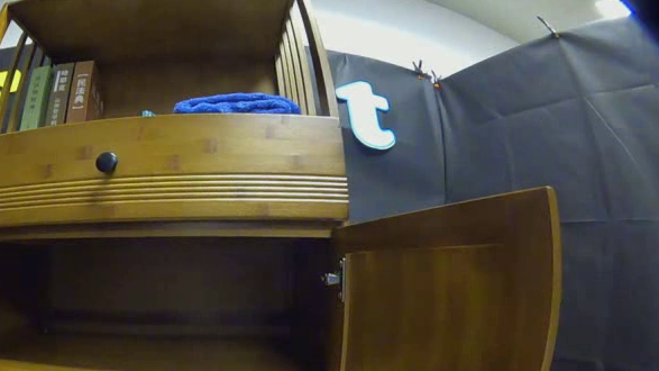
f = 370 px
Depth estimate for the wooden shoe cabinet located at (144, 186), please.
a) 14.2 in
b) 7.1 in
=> a
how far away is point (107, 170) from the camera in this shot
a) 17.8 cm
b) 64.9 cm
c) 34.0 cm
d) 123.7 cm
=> c
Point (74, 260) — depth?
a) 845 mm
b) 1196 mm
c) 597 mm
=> c
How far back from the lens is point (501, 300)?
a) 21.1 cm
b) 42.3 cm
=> a
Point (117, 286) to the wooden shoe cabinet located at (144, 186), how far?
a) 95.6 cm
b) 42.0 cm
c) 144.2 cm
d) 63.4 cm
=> b
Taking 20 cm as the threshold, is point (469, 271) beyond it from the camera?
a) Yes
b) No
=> a
